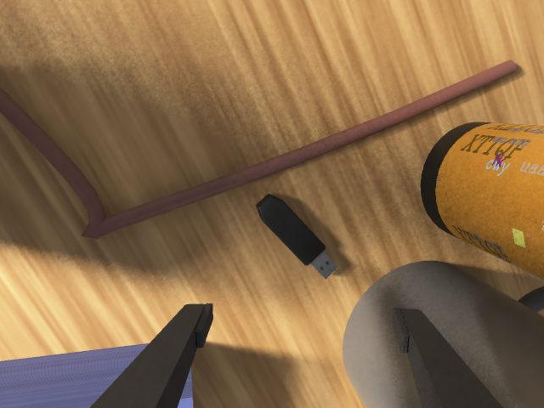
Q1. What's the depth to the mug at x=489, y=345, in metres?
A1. ~0.164 metres.

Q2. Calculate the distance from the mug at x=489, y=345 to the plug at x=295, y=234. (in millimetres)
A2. ~90 millimetres.

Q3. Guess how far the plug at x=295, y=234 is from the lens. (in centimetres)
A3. ~21.6 centimetres.

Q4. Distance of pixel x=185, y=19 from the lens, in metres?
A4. ~0.201 metres.

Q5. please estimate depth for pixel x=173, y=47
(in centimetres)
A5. ~20.2 centimetres.

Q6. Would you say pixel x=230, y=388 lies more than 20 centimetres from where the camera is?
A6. Yes.

